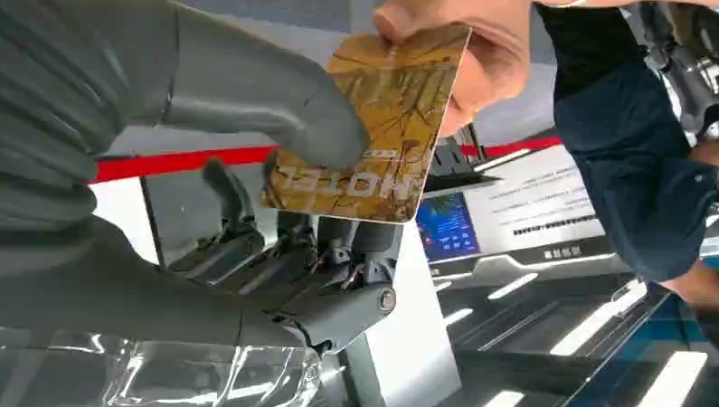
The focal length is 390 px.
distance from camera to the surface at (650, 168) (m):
1.17
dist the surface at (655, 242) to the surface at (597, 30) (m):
0.68
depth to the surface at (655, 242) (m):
1.16
